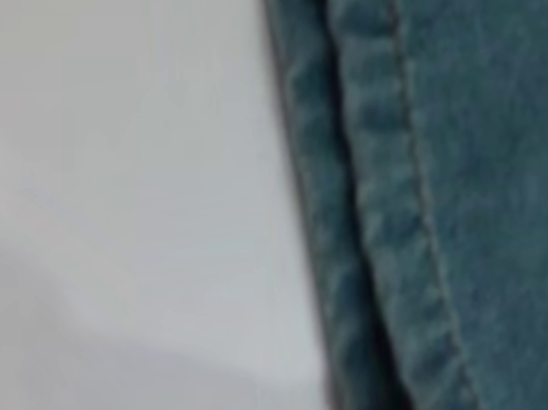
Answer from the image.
distance camera the hem @ 371,164 Answer: approx. 19.6 cm
In the actual world, the hem @ 371,164 is how far from the surface at 269,131? Answer: approx. 2.0 cm
What's the camera depth reading for the surface at 380,278? Answer: approx. 19.5 cm
Given the surface at 501,122 and the surface at 0,312, return the one farther from the camera. Answer: the surface at 501,122
Can you measure the surface at 149,320 to the surface at 0,312? Answer: approx. 2.3 cm
